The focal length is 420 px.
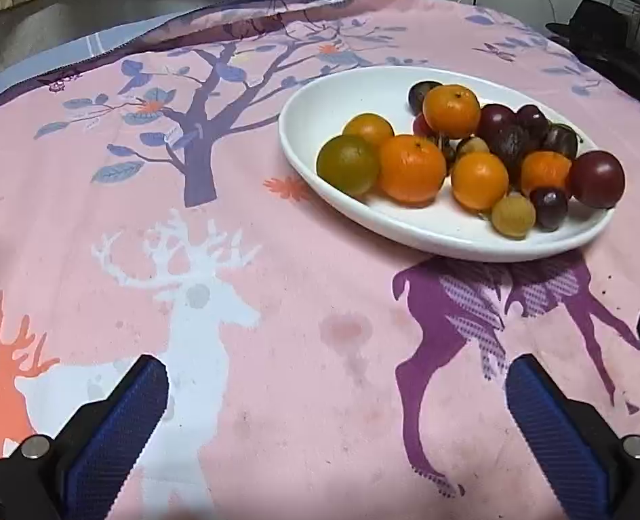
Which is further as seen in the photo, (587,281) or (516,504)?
(587,281)

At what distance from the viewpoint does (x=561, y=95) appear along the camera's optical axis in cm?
41.3

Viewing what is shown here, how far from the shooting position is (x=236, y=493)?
0.147 metres

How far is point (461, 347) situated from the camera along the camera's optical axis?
0.647 ft

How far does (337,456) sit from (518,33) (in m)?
0.732

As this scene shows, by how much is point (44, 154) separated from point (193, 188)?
17.4 cm

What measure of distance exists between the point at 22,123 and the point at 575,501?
0.521 m

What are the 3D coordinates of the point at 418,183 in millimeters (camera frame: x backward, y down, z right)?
(-243, -46, 59)

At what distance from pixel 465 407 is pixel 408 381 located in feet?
0.097

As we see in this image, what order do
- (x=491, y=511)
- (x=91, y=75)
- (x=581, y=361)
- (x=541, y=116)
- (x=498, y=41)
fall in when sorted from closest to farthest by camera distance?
(x=491, y=511) → (x=581, y=361) → (x=541, y=116) → (x=91, y=75) → (x=498, y=41)

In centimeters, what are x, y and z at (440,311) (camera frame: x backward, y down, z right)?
(-21.2, 2.7, 6.3)

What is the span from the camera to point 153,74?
0.422 metres

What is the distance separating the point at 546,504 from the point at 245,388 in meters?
0.145

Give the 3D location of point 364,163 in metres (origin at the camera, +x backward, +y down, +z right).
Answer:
(-0.235, -0.055, 0.025)

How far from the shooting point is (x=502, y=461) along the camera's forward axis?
0.506 feet

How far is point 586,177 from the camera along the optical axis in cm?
21.7

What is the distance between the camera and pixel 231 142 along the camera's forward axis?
1.048ft

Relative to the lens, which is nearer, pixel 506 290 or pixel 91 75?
pixel 506 290

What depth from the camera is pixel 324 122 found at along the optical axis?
0.320 metres

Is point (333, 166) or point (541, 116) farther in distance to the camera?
point (541, 116)

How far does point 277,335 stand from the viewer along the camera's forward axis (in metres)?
0.201

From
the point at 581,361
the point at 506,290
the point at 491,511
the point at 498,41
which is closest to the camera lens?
the point at 491,511

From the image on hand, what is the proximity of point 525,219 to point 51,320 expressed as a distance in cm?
28.1
